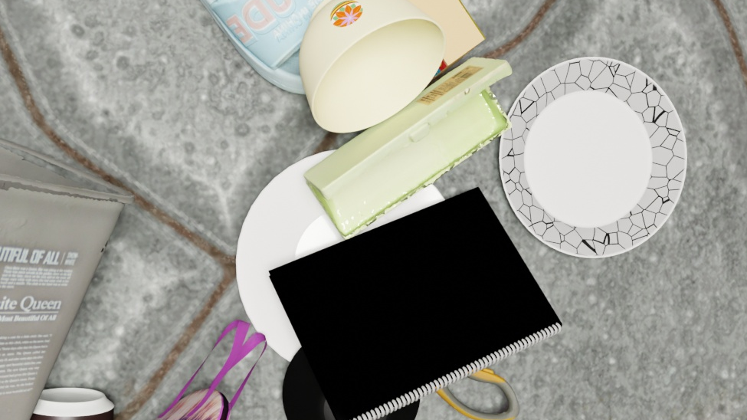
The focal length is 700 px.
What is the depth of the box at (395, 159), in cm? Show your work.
Endpoints: (319, 202), (511, 71)
True size ≈ 20.2 cm
Size in pixels = √((511 - 319)² + (202 - 71)²) = 232 px
Depth = focal length × true size / size in pixels = 700 × 20.2 / 232 = 60.9 cm
